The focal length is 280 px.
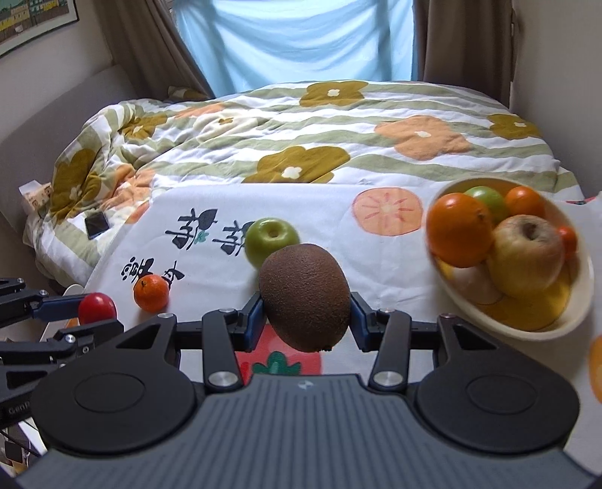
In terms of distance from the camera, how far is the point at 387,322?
0.098 m

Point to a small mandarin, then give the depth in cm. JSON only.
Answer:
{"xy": [151, 292], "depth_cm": 24.0}

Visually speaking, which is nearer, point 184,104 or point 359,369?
point 359,369

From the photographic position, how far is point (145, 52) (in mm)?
1220

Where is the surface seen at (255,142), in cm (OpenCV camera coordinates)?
(-16.0, -29.5, 88.0)

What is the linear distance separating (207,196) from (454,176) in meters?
0.569

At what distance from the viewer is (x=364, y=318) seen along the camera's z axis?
10.4 cm

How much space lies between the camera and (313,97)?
1.061 m

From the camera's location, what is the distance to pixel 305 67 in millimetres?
1364

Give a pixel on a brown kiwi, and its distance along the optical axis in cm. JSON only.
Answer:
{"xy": [306, 295], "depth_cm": 11.8}

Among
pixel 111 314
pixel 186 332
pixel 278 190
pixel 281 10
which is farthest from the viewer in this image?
pixel 281 10

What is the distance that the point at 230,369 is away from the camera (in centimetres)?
6.2

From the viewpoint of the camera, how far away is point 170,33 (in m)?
1.157

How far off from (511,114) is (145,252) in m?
1.256

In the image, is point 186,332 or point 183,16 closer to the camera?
point 186,332

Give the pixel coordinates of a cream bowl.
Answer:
(581, 296)

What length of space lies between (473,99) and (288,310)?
4.033ft

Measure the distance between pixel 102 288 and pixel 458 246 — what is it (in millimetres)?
385

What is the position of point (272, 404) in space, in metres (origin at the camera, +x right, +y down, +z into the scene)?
(-0.006, 0.035, 0.050)

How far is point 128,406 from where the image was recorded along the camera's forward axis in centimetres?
4.1
